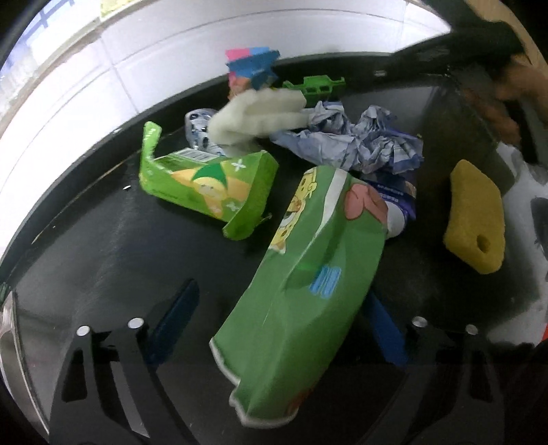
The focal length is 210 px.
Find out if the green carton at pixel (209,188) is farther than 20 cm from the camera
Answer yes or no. no
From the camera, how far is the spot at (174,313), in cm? 8.1 cm
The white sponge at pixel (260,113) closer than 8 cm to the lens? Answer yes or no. no
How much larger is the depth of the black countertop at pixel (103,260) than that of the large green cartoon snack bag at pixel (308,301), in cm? 6.6 cm
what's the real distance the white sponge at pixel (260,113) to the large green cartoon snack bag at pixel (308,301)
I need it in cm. 12.9 cm
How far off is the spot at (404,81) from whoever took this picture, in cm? 25.5 cm
